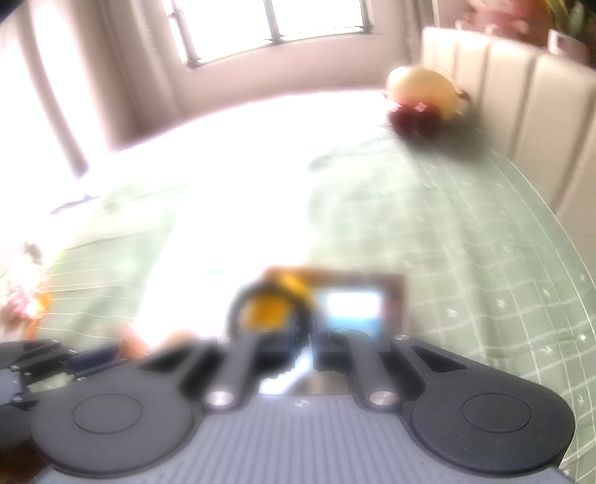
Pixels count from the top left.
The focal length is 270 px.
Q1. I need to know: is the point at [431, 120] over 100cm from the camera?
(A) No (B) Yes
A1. A

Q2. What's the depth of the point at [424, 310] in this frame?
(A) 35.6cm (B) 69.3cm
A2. A

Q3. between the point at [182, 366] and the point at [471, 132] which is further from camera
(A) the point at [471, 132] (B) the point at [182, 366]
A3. A

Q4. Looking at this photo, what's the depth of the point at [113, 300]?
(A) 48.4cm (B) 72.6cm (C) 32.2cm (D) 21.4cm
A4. A

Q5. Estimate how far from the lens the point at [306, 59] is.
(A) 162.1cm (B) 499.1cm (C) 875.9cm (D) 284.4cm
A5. A

